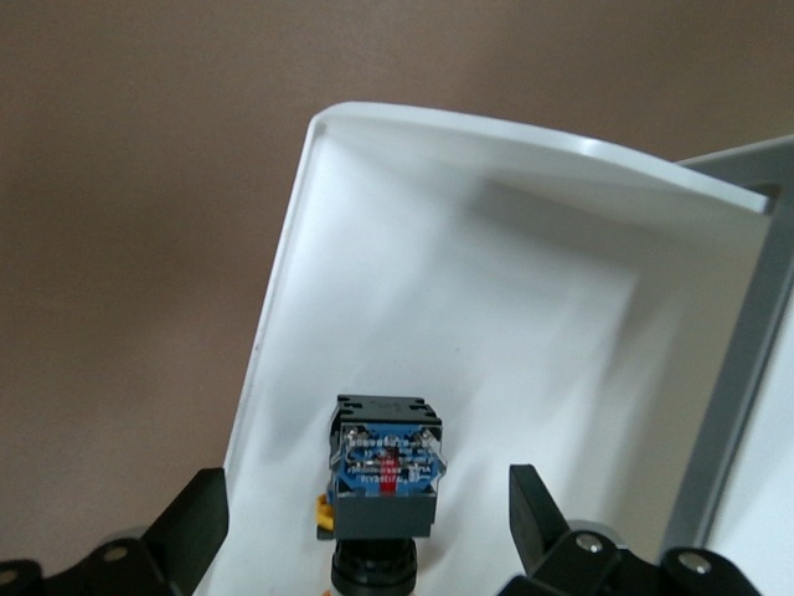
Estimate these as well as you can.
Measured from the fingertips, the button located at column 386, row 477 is 1.0 centimetres away.
